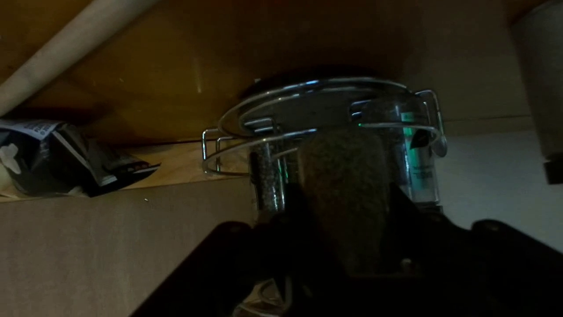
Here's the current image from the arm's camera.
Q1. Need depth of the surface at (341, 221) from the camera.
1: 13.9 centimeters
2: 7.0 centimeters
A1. 1

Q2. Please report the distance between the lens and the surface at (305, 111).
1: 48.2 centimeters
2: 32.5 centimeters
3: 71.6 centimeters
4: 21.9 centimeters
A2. 4

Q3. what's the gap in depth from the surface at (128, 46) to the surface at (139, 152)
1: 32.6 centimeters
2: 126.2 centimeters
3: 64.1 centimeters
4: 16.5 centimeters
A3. 4

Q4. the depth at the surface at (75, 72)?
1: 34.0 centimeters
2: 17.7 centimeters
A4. 2

